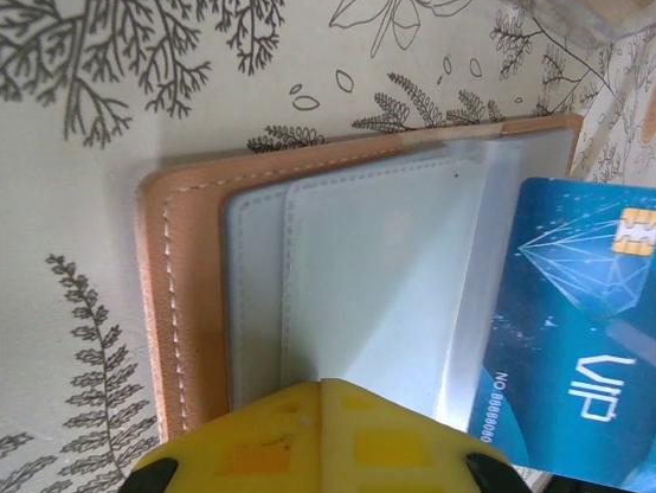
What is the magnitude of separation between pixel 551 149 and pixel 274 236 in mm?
108

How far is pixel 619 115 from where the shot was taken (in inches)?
8.39

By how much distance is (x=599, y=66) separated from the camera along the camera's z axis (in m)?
0.18

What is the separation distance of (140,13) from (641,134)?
27.4cm

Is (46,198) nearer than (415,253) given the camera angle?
Yes

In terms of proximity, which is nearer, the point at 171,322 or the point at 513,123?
the point at 171,322

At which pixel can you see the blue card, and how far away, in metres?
(586, 331), 0.121 metres

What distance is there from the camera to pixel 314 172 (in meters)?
0.08

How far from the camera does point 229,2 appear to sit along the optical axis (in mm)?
66

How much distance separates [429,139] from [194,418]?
0.08m

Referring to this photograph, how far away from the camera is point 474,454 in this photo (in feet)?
0.21

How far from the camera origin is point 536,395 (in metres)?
0.13

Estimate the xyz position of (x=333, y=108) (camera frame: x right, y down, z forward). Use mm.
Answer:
(1, -26, 87)

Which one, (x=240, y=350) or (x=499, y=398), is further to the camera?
(x=499, y=398)

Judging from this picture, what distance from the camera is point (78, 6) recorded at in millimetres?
53

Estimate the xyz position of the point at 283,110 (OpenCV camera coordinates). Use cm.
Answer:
(-0.8, -2.3, 7.9)

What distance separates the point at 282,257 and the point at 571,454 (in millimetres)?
105

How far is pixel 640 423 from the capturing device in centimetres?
12.1
